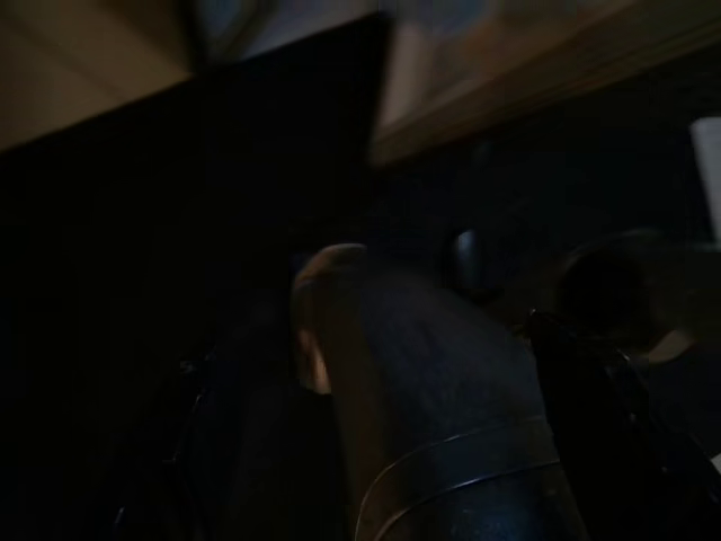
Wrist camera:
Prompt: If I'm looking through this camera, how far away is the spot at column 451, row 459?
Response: About 10.6 cm.

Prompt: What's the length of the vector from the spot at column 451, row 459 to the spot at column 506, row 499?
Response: About 1.5 cm.

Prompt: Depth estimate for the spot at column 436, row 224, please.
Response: About 68.5 cm.

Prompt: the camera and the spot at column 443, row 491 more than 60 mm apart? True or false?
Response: True.

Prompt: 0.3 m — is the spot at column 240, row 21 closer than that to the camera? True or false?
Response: False.

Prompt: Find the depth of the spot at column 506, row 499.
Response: About 9.6 cm.

